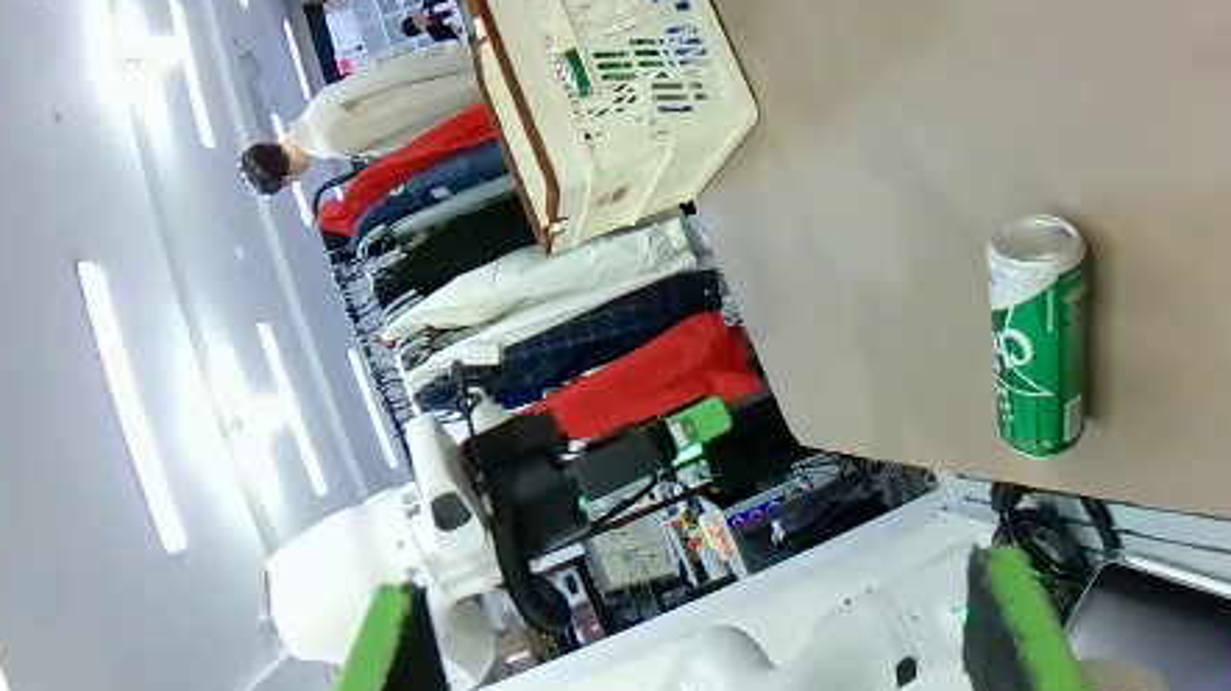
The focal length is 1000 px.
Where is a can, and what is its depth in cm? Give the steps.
Location: (1037, 257)
Opposite edges: (992, 335), (1087, 335)
Size in the image = 1087 - 992 = 95 px
True size ≈ 5.1 cm
Distance = focal length · true size / size in the image = 1000 · 5.1 / 95 = 53.7 cm
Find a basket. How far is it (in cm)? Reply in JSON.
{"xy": [616, 90], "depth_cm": 88.1}
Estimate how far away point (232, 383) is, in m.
4.531
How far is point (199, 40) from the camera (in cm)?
521.8
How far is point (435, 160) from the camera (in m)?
2.291
